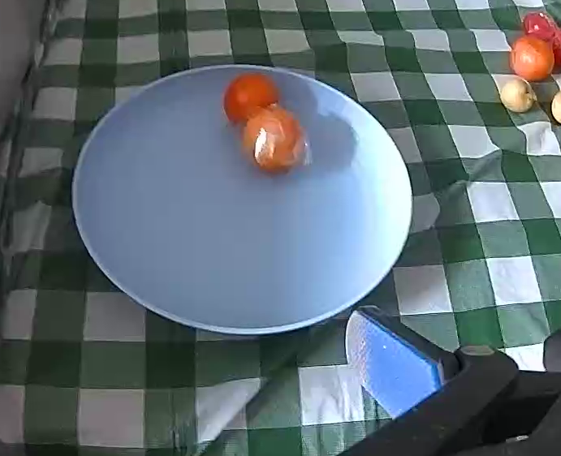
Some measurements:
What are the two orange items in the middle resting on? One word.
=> Plate
Depth estimate for pixel x=127, y=260, please. Measure in mm. A rough figure will do.
=> 314 millimetres
How far back is the light blue plate at x=172, y=257 relative to pixel x=10, y=451, as seen by the camera? Measure in mm. A rough figure will do.
=> 63 millimetres
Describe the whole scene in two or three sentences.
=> A light blue plate holding two round orange items sits on a green and white checkered cloth. More small round items, red, orange and pale yellow, lie on the cloth at the upper right. A dark gripper with a blue pad reaches in from the lower right.
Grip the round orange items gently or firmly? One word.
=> Gently
